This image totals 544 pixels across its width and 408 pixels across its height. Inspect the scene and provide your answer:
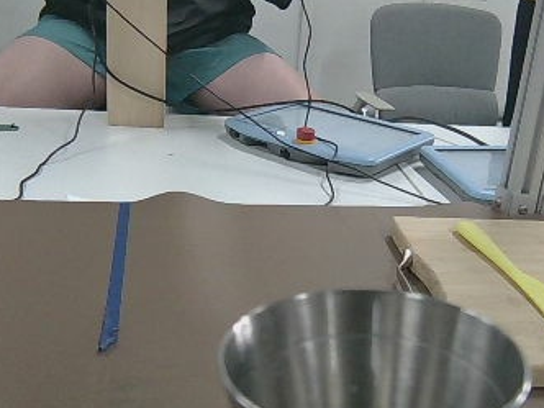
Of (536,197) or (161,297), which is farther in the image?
(536,197)

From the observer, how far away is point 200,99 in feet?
5.182

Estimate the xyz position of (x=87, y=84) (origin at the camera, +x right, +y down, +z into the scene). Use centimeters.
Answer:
(-34.6, -22.5, 145.2)

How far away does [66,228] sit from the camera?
25.67 inches

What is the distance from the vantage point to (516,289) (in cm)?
56.1

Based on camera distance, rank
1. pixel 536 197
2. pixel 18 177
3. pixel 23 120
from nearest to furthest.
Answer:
pixel 536 197
pixel 18 177
pixel 23 120

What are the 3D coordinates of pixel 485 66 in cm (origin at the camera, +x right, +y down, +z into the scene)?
(67.2, -43.3, 237.0)

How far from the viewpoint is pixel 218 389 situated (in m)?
0.457

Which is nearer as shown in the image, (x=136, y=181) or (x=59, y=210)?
(x=59, y=210)

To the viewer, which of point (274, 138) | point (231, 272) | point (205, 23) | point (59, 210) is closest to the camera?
point (231, 272)

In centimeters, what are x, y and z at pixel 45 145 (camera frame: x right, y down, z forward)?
(-34.8, -9.1, 118.6)

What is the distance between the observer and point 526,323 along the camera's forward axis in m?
0.517

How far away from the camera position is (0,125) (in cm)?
125.7

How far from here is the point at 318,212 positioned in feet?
2.384

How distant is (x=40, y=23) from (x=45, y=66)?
182 mm

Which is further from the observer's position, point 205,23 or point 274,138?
point 205,23

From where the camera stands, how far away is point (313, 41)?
2.621m

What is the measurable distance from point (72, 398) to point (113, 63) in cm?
90.4

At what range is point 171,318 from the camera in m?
0.527

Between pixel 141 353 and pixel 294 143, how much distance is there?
72.9 cm

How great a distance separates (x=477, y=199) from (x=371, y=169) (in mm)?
168

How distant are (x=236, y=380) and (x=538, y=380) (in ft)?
0.950

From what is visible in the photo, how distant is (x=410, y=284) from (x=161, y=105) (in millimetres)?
804
